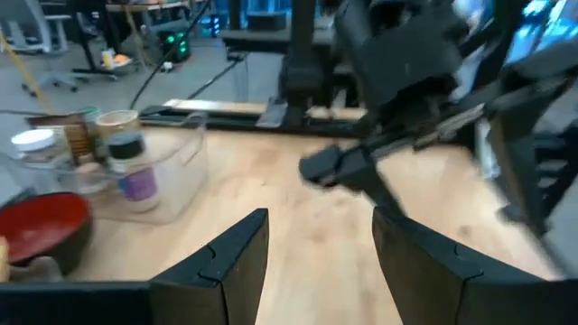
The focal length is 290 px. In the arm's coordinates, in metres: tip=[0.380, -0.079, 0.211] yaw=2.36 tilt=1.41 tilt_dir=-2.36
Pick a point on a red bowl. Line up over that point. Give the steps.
Red bowl: at (45, 221)
Where the gripper would land: below the image
Gap right in the image: about -0.302 m
Gap up in the image: about 0.188 m
Image right, in the arm's axes = (cos(yaw), sin(yaw)) = (cos(2.36), sin(2.36)) = (-0.710, 0.704)
Image up, in the arm's axes = (-sin(yaw), cos(yaw)) = (-0.704, -0.710)
Move = gap right * image right + gap up * image up = -0.302 * (-0.710, 0.704) + 0.188 * (-0.704, -0.710) = (0.082, -0.346) m
Goal = tip + move = (0.380, -0.079) + (0.082, -0.346) = (0.462, -0.425) m
Distance to move = sqrt(0.082^2 + (-0.346)^2) = 0.356 m
Lined up already (within 0.02 m)? 0.356 >= 0.02, so no
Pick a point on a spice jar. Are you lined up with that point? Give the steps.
Spice jar: at (129, 161)
Where the gripper would land: below the image
Gap right in the image: about -0.218 m
Gap up in the image: about 0.251 m
Image right, in the arm's axes = (cos(yaw), sin(yaw)) = (cos(2.36), sin(2.36)) = (-0.710, 0.704)
Image up, in the arm's axes = (-sin(yaw), cos(yaw)) = (-0.704, -0.710)
Move = gap right * image right + gap up * image up = -0.218 * (-0.710, 0.704) + 0.251 * (-0.704, -0.710) = (-0.022, -0.332) m
Goal = tip + move = (0.380, -0.079) + (-0.022, -0.332) = (0.358, -0.411) m
Distance to move = sqrt((-0.022)^2 + (-0.332)^2) = 0.333 m
Lined up (within 0.02 m)? 0.333 >= 0.02, so no
